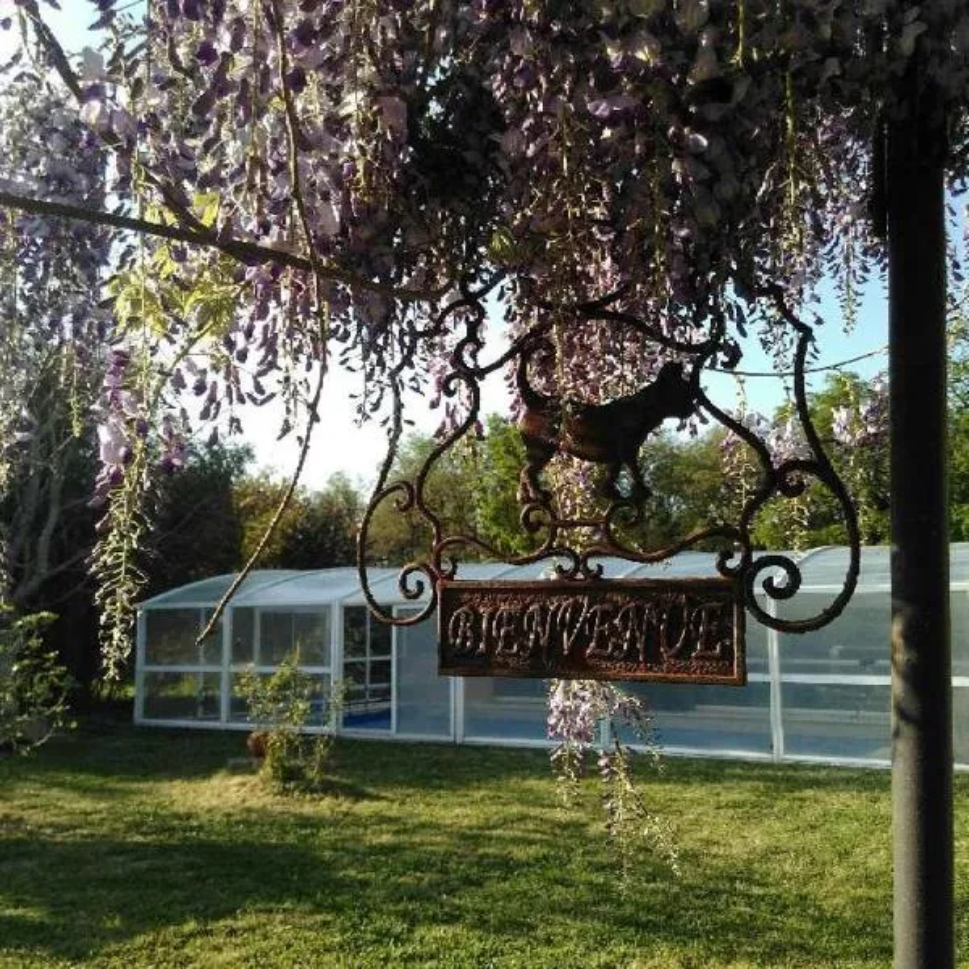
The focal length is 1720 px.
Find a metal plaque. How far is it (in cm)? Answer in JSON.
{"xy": [593, 630], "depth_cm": 142.8}
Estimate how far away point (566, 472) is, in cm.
175.3
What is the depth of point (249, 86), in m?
1.417
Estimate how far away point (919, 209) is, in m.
1.414
